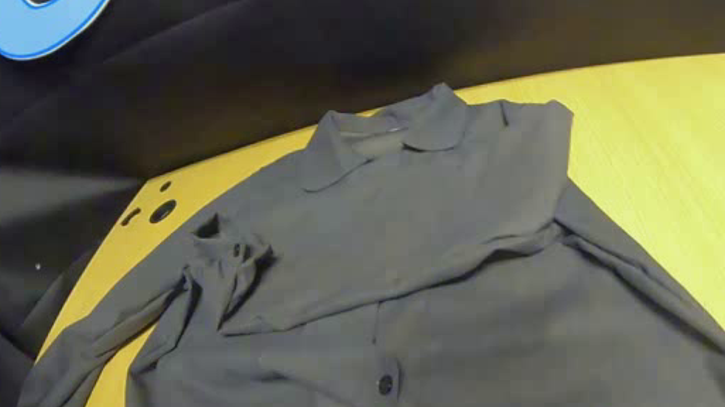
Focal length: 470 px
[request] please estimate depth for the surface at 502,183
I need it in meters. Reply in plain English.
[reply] In this image, the depth of the surface at 502,183 is roughly 0.405 meters.
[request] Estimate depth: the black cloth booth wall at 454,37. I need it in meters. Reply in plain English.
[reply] The camera is separated from the black cloth booth wall at 454,37 by 0.540 meters.
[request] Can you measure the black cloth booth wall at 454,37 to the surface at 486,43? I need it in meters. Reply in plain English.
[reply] A string stretched from the black cloth booth wall at 454,37 to the surface at 486,43 would measure 0.044 meters.
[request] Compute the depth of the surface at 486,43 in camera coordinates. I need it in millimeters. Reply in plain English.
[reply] The surface at 486,43 is at a depth of 544 millimeters.
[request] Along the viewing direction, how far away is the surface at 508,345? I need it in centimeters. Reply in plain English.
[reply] The estimated depth of the surface at 508,345 from the camera is 27.3 centimeters.
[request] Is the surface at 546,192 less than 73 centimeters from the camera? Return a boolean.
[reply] true
